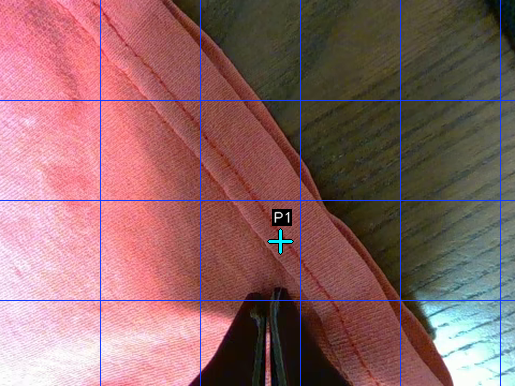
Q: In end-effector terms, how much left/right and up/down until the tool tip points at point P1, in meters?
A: right by 0.004 m, then up by 0.024 m
